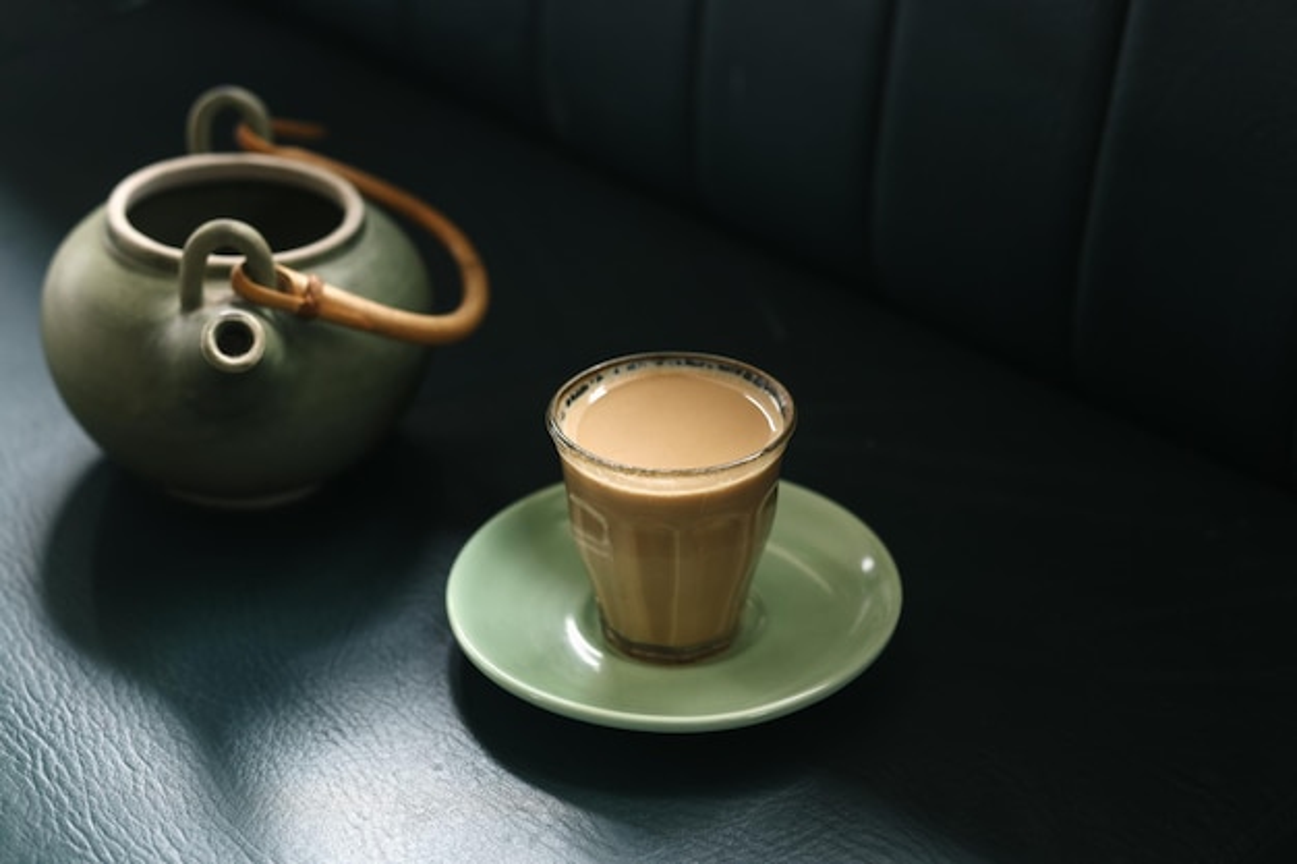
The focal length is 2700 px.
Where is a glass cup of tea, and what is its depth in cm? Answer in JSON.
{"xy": [672, 494], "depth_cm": 79.6}
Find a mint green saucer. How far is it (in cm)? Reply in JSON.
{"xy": [728, 688], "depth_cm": 81.1}
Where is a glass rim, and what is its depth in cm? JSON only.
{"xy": [686, 361], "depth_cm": 85.4}
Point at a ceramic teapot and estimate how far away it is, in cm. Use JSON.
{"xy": [245, 315], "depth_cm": 83.4}
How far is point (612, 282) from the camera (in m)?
1.05
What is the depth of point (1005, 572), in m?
0.86
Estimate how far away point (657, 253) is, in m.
1.08
